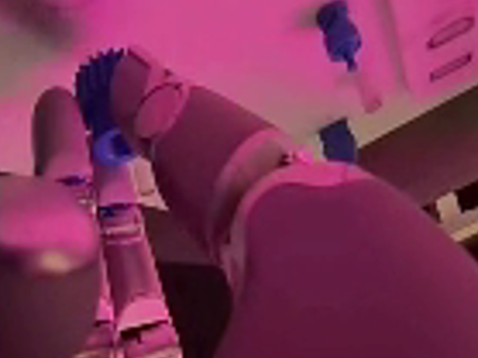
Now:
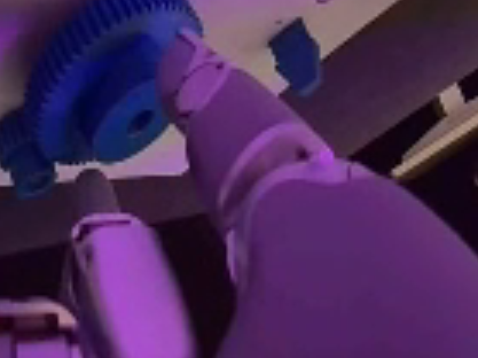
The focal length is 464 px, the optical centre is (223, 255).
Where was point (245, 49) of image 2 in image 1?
[300, 133]
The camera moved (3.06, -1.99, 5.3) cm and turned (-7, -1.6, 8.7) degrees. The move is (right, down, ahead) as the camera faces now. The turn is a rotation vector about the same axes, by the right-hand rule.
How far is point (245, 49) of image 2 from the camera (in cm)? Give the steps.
Match in image 1: (300, 133)
Lens distortion: too large to triangulate
Depth ~ 19.6 cm
